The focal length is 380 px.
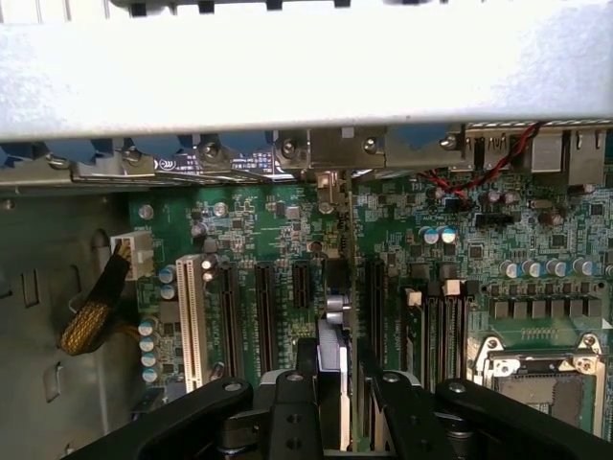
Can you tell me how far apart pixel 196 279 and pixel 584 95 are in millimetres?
184

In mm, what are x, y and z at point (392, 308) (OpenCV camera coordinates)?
(49, 42, 214)

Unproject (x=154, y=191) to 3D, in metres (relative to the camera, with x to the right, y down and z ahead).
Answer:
(-0.084, -0.024, 0.208)

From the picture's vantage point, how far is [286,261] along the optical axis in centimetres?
21.2

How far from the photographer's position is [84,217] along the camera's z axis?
183mm

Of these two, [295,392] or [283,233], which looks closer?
[295,392]

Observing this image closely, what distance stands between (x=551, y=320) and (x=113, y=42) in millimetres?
244

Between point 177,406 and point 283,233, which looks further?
point 283,233

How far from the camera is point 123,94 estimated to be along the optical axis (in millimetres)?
55

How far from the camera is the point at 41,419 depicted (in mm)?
151

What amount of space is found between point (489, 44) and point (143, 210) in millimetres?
195

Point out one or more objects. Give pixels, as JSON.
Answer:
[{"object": "gpu", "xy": [350, 288]}]

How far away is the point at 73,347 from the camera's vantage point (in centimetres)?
14.8

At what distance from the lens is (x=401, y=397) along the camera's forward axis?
0.302 ft

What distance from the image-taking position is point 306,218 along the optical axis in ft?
0.685

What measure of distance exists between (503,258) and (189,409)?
0.609 feet

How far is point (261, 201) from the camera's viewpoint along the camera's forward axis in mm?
208

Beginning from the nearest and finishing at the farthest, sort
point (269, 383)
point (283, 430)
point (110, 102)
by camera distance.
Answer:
point (110, 102), point (283, 430), point (269, 383)
